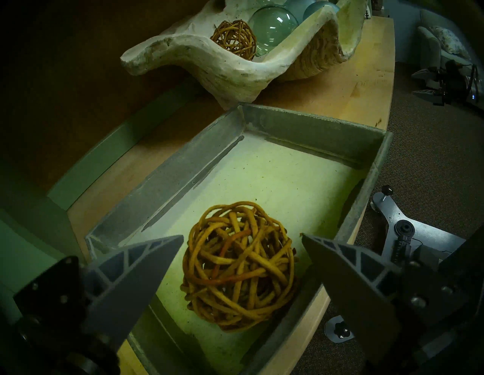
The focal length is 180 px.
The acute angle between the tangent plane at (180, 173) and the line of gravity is 2 degrees.
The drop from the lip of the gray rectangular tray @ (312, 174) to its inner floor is 4.7 centimeters.
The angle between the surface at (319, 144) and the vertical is 7 degrees.
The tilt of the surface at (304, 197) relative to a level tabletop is 1 degree.
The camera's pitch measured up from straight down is 42 degrees.
